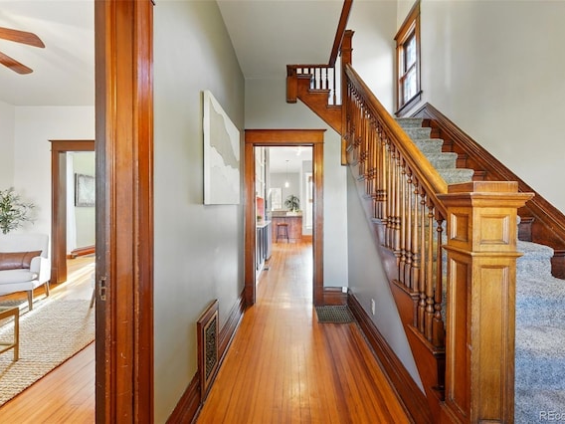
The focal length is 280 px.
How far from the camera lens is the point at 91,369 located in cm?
214

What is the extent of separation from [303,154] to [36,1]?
25.4ft

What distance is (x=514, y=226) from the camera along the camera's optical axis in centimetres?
97

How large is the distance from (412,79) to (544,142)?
105 inches

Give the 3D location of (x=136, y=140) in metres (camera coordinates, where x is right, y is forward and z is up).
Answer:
(-0.55, 1.05, 0.27)

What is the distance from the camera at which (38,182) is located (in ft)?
14.2

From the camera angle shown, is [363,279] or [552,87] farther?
[363,279]

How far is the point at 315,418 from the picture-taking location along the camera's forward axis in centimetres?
161

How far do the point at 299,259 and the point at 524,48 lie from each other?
5271 millimetres

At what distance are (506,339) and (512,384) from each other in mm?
165

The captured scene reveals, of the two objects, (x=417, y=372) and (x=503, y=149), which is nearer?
(x=417, y=372)

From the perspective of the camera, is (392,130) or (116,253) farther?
(392,130)

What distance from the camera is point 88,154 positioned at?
724 centimetres

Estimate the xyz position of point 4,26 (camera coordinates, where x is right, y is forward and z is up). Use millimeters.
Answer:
(-2446, 2469, 1633)

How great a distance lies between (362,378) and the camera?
1.98 meters

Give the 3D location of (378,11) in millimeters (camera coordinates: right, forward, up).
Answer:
(1601, 4603, 3339)

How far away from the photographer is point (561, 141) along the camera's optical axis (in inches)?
73.4

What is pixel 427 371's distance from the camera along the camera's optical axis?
137 centimetres

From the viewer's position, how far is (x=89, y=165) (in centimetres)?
733

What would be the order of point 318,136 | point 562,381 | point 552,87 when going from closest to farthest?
point 562,381
point 552,87
point 318,136

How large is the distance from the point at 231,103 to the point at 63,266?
3.97 meters

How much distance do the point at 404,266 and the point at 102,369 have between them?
60.1 inches

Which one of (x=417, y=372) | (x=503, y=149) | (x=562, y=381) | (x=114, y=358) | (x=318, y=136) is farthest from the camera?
(x=318, y=136)
